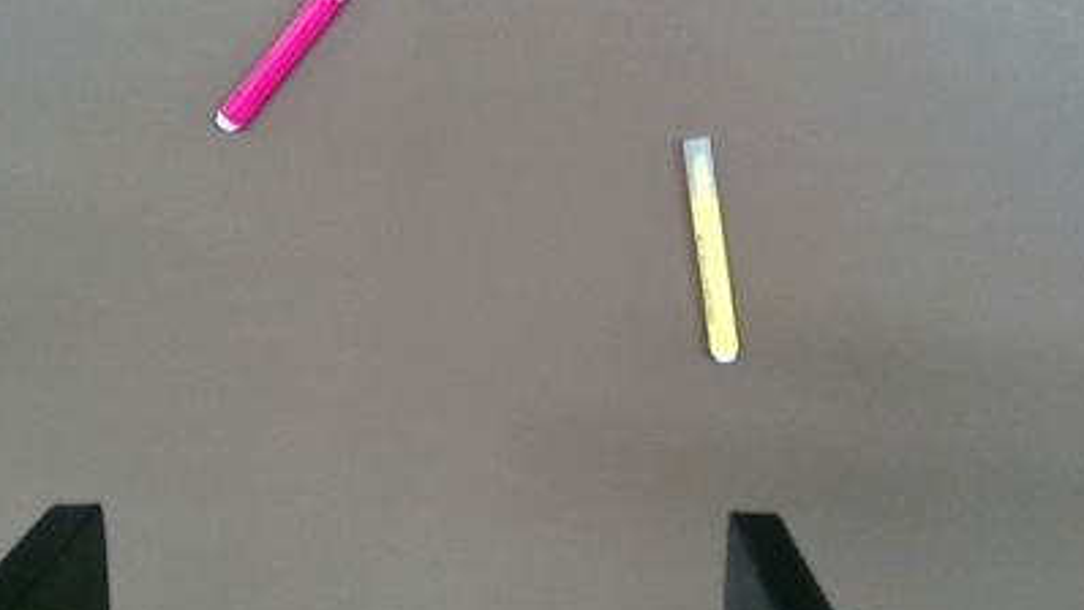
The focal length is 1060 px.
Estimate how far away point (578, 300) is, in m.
0.62
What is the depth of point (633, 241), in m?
0.61
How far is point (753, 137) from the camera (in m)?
0.61
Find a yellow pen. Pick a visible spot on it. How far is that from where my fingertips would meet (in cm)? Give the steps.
Where the fingertips would meet: at (427, 534), depth ~ 16.4 cm
Yellow pen: at (698, 153), depth ~ 60.4 cm
Ahead = object depth - fingertip depth = 60.4 - 16.4 = 44.0 cm
Right of the fingertips ~ 12.6 cm
Down from the fingertips ~ -5.8 cm
Straight-line distance = sqrt(ahead**2 + right**2 + down**2) = sqrt(44.0**2 + 12.6**2 + (-5.8)**2) = 46.1 cm
